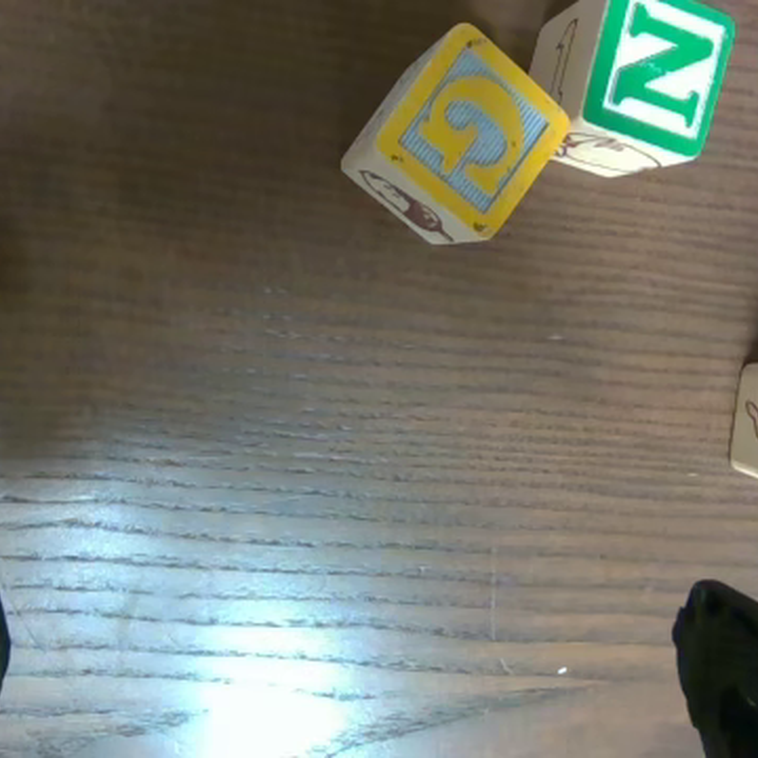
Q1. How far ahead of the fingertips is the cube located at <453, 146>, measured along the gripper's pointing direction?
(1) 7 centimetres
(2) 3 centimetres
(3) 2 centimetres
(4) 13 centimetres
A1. (1)

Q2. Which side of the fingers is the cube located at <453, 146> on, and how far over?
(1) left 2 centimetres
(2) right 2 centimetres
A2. (2)

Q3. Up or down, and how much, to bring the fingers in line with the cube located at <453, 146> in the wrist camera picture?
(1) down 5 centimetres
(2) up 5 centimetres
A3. (2)

